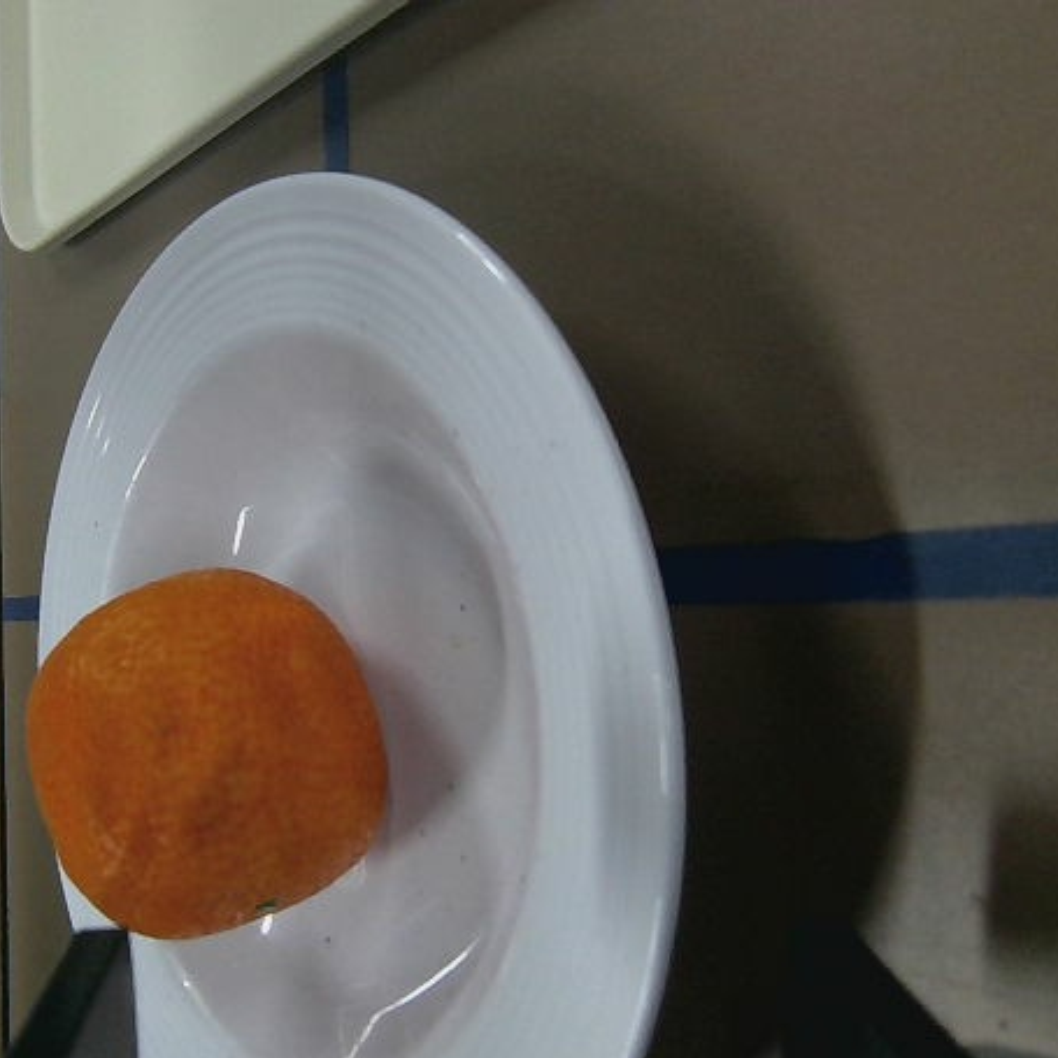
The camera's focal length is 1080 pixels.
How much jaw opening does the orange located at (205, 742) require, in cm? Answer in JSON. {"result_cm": 7}
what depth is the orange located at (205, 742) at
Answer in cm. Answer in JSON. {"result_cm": 20}
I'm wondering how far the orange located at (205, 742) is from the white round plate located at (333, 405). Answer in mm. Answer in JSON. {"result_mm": 77}
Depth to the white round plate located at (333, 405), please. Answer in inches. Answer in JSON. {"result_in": 9}
